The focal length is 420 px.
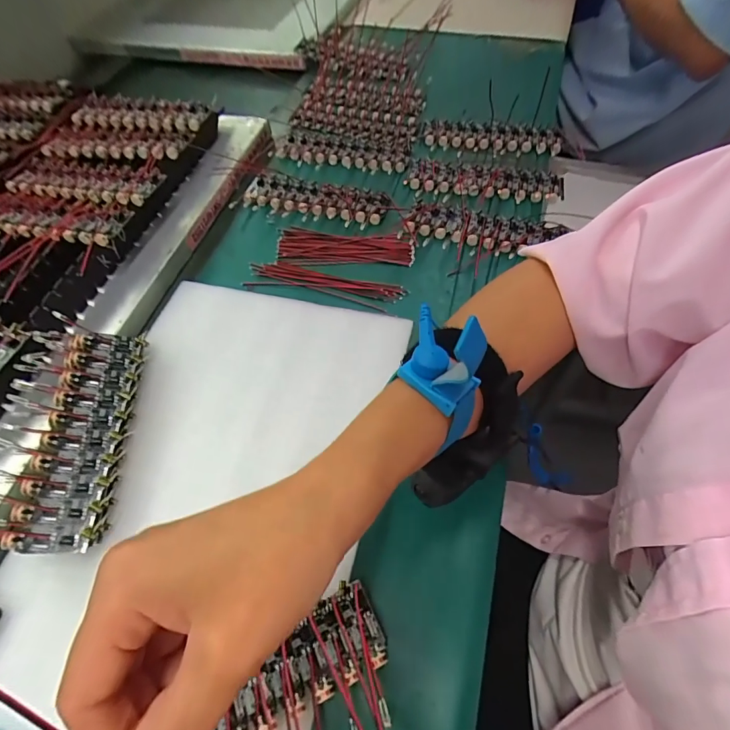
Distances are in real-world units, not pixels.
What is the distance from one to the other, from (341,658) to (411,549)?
71 millimetres

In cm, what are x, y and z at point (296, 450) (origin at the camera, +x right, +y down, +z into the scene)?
(-5.0, 6.2, 30.4)

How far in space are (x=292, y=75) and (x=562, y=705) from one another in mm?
801

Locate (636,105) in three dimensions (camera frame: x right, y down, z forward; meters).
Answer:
(0.514, -0.491, 0.792)

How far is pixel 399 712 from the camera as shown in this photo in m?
0.229

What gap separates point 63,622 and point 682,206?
15.98 inches

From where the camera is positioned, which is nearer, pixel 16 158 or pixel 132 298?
pixel 132 298

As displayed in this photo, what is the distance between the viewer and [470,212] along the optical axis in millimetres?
426

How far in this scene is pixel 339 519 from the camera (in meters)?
0.139

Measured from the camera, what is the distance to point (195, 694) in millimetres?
114

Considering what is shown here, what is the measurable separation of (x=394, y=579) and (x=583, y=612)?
0.160 meters

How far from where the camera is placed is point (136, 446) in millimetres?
303

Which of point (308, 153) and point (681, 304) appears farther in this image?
point (308, 153)

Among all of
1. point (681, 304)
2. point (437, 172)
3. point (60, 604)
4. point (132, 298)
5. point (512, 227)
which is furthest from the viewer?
point (437, 172)

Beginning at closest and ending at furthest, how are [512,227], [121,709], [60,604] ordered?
[121,709]
[60,604]
[512,227]

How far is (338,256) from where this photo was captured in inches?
16.06

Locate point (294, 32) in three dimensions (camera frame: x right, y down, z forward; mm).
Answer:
(-102, -482, 606)

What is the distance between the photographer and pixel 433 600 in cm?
25.8

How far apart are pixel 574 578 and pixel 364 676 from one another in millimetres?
202

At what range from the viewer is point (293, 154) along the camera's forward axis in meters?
0.493

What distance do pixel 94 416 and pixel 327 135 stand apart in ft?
1.360

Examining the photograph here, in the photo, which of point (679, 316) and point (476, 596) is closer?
point (679, 316)

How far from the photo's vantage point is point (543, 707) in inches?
12.61
